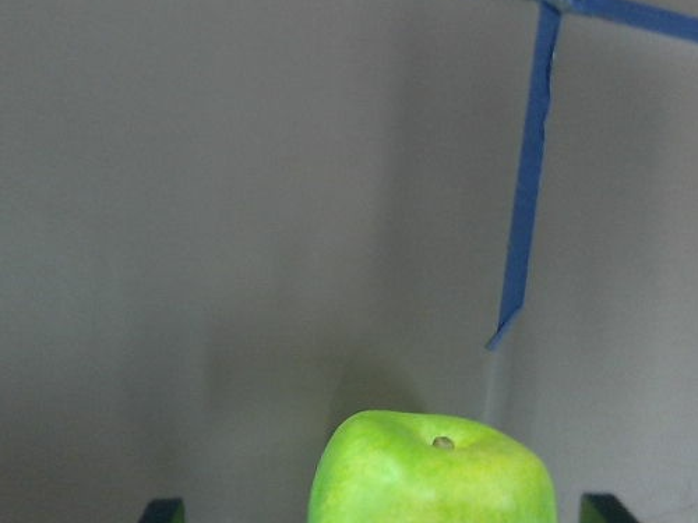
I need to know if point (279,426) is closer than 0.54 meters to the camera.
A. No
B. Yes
B

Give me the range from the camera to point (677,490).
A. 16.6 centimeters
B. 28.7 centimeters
B

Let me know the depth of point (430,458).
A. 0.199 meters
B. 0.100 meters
A

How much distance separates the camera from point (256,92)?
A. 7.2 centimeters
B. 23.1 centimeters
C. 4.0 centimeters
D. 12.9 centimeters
B

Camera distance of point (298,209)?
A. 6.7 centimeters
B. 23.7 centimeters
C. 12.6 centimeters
B

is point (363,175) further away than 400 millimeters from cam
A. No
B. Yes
A

